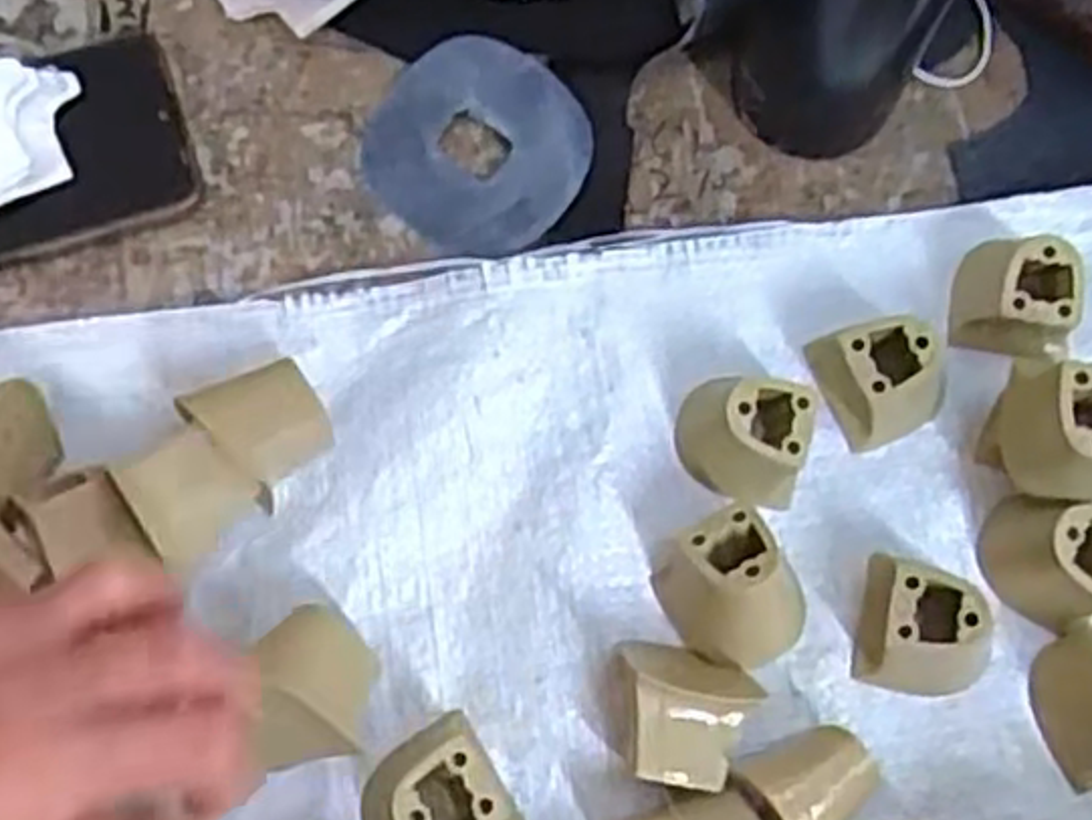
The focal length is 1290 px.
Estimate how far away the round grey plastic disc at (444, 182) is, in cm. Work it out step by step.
Edges: (392, 82), (562, 217)
Physical span: about 8.2 cm
Span in pixels = sqrt((562 - 392)^2 + (217 - 82)^2) = 217 px
Depth = focal length * physical span / span in pixels = 1290 * 8.2 / 217 = 48.7 cm
